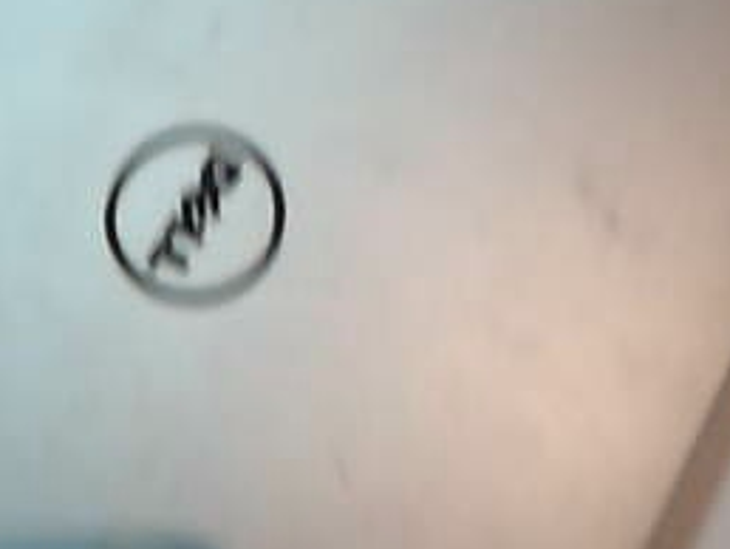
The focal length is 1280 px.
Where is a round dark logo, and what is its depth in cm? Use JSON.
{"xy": [199, 196], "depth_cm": 28.3}
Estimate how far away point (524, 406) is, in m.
0.264
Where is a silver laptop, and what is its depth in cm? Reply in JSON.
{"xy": [261, 179], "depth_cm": 28.3}
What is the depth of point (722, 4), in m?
0.284
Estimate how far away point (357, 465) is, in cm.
26.3
